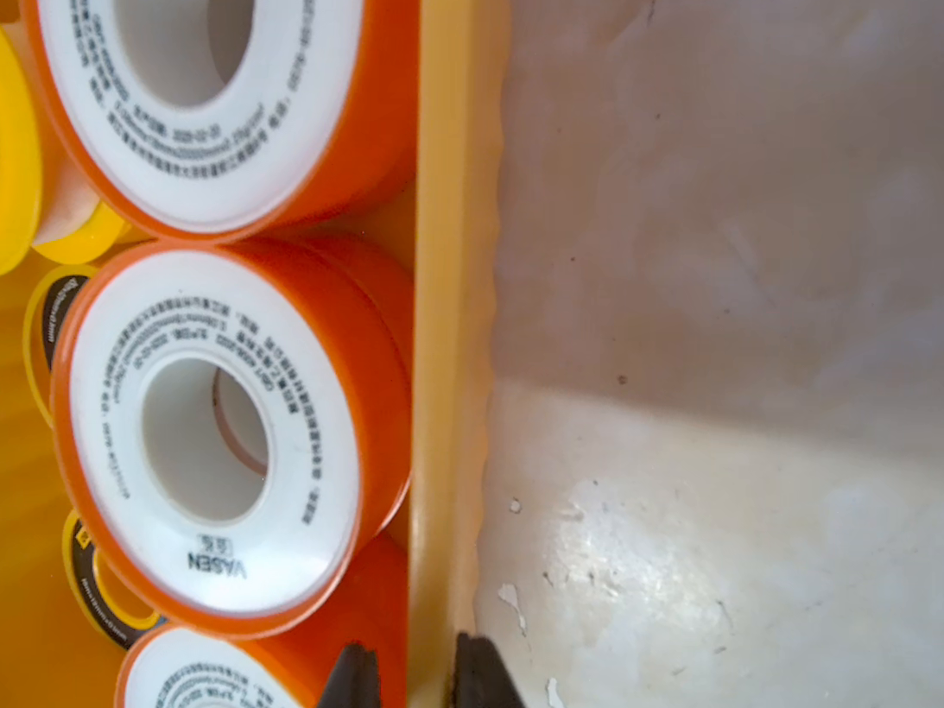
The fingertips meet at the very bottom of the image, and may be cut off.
TCP to the orange sealing tape roll at (230,363), side/vertical/depth components?
A) 0.035 metres right / 0.038 metres down / 0.031 metres forward
B) 0.035 metres right / 0.038 metres up / 0.031 metres forward
C) 0.035 metres left / 0.038 metres up / 0.031 metres forward
D) 0.035 metres left / 0.038 metres down / 0.031 metres forward
C) 0.035 metres left / 0.038 metres up / 0.031 metres forward
